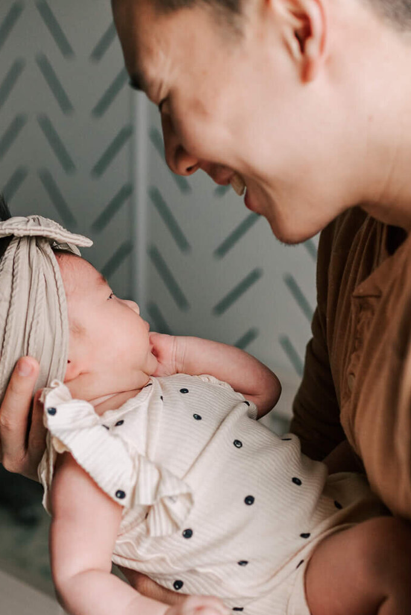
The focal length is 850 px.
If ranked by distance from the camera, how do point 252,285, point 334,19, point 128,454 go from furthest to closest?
1. point 252,285
2. point 128,454
3. point 334,19

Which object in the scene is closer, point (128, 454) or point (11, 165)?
point (128, 454)

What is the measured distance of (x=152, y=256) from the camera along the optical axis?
2.02 m

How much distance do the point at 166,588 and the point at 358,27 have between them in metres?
0.51

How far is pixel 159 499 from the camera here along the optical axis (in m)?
0.72

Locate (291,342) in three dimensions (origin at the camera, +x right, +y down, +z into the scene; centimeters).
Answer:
(18, 7, 180)

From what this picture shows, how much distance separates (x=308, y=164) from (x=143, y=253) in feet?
4.68

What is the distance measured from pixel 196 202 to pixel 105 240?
32 centimetres

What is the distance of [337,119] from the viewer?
567 mm

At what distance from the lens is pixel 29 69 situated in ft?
7.01

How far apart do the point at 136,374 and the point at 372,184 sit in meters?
0.37

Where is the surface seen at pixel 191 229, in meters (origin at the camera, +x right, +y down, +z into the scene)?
(-0.03, -0.18, 1.92)

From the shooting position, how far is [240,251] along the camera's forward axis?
1.85 meters

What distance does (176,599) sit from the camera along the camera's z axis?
2.49 ft

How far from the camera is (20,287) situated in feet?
2.62

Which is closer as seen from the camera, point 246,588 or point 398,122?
point 398,122

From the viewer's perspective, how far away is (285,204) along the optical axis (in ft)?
2.04

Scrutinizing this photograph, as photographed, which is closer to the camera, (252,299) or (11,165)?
(252,299)

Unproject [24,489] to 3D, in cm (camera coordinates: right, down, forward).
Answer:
(-44, 44, 202)

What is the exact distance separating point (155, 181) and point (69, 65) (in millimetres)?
370

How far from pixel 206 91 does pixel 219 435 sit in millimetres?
346

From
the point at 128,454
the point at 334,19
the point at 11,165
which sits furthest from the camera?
the point at 11,165

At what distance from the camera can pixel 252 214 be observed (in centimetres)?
177
